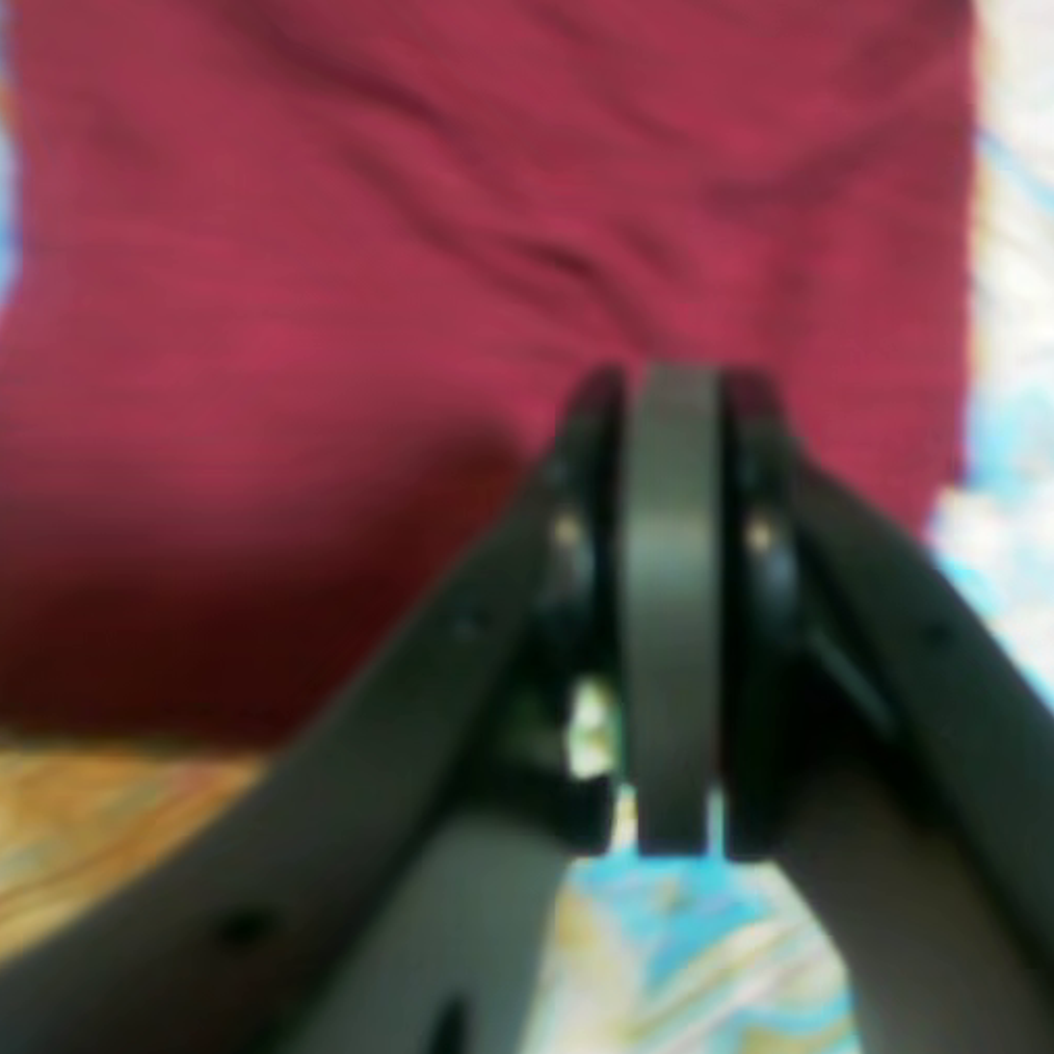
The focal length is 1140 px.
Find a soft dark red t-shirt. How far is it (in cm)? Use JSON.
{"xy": [489, 44], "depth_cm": 22.9}
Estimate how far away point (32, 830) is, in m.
0.205
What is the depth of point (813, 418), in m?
0.225
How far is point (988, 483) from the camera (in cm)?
22.6
